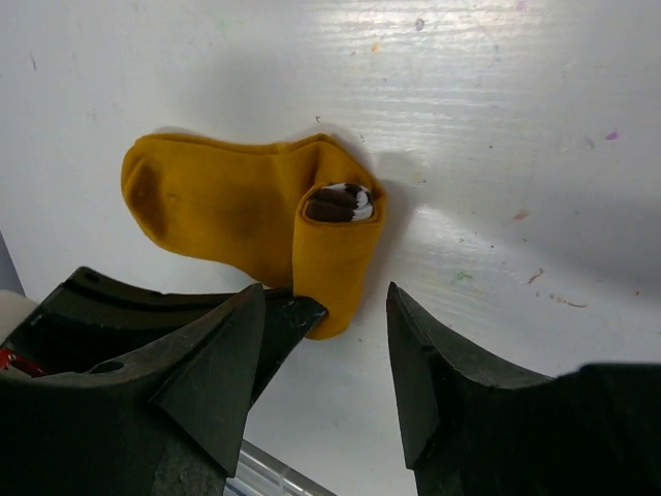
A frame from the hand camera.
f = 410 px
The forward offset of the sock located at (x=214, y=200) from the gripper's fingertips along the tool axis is 102 millimetres.
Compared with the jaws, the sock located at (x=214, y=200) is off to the left.
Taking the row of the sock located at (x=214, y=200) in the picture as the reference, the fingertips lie below it.
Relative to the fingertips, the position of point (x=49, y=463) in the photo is lower.
